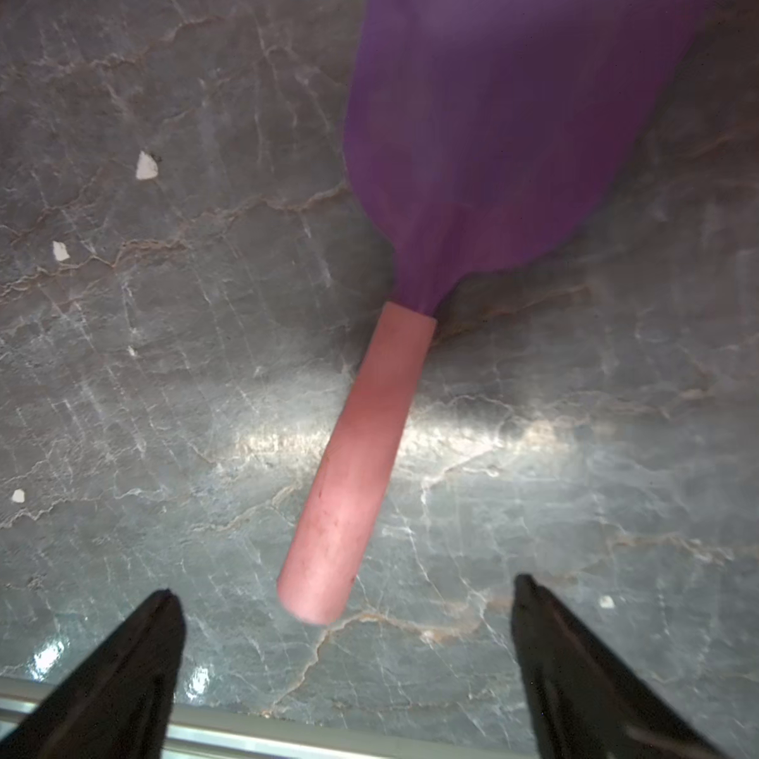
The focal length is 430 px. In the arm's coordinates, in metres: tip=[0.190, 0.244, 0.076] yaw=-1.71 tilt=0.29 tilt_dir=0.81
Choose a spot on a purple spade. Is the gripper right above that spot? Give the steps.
Purple spade: pixel (500, 191)
Going straight down, the gripper lands at: (377, 505)
Error right in the picture ≈ 0.029 m
Error up in the picture ≈ 0.086 m
Picture right, in the arm's axes = (cos(yaw), sin(yaw)) = (cos(-1.71), sin(-1.71)) = (-0.139, -0.990)
Picture up, in the arm's axes = (-sin(yaw), cos(yaw)) = (0.990, -0.139)
Move = error right · picture right + error up · picture up = 0.029 · (-0.139, -0.990) + 0.086 · (0.990, -0.139) = (0.081, -0.041) m
Goal = tip + move = (0.190, 0.244) + (0.081, -0.041) = (0.271, 0.203) m
Distance to move = √(0.081² + (-0.041)²) = 0.091 m
Lined up (within 0.02 m)? 0.091 ≥ 0.02, so no
